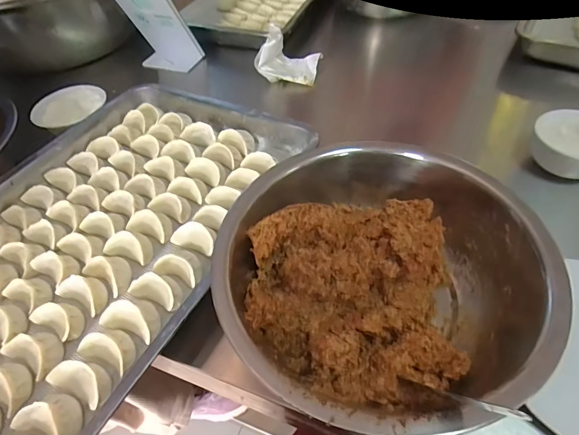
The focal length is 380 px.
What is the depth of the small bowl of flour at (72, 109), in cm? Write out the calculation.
Opposite edges: (30, 121), (104, 90)
Physical span ≈ 12.9 cm
Span in the image = √((104 - 30)² + (121 - 90)²) = 80 px
Distance = focal length · physical span / span in the image = 380 · 12.9 / 80 = 61.3 cm
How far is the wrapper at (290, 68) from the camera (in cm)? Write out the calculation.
Opposite edges: (260, 47), (316, 73)
Physical span ≈ 10.8 cm
Span in the image = √((316 - 260)² + (73 - 47)²) = 62 px
Distance = focal length · physical span / span in the image = 380 · 10.8 / 62 = 66.2 cm
